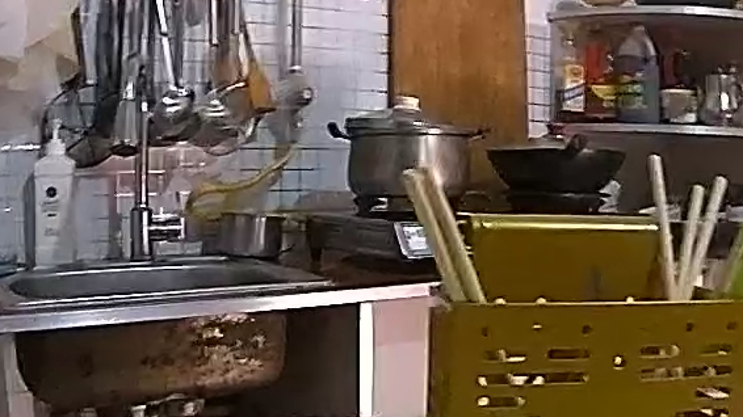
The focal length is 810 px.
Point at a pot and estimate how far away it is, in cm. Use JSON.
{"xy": [550, 165], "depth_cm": 170.8}
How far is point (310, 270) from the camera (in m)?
1.519
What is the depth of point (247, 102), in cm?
166.8
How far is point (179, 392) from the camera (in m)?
1.224
